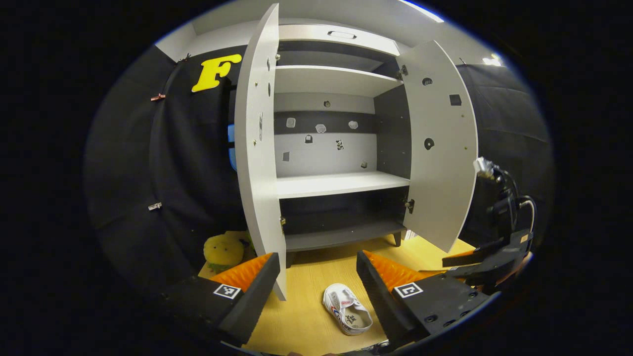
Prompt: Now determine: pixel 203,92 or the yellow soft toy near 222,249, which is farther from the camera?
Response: pixel 203,92

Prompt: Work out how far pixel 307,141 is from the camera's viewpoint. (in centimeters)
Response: 67.5

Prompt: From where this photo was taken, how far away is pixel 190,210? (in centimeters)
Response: 65.2

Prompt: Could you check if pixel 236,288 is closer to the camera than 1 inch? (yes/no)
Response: No

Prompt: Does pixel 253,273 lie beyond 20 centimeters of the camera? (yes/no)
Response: No

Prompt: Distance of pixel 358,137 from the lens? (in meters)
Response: 0.711

